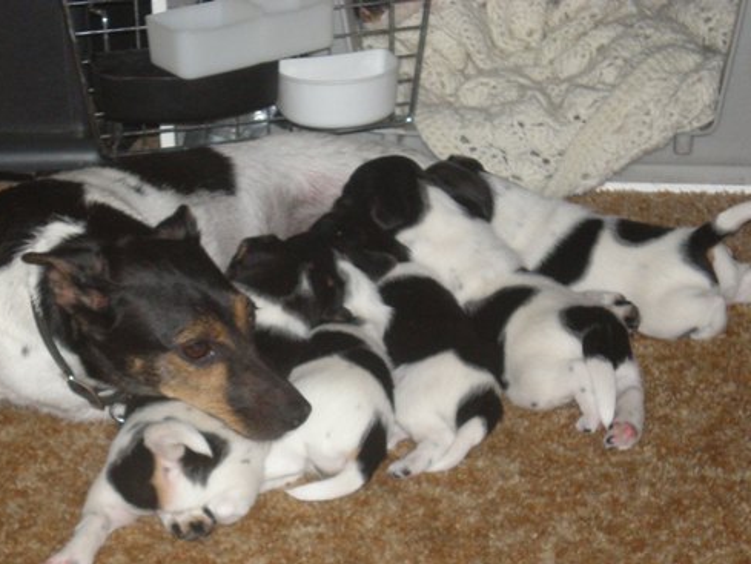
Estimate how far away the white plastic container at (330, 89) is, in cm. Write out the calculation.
Opposite edges: (277, 98), (397, 84)
True span ≈ 36.4 cm
Span in the image = √((397 - 277)² + (98 - 84)²) = 121 px
Focal length ≈ 1270 px
Distance from the camera = focal length · true span / span in the image = 1270 · 36.4 / 121 = 382.0 cm
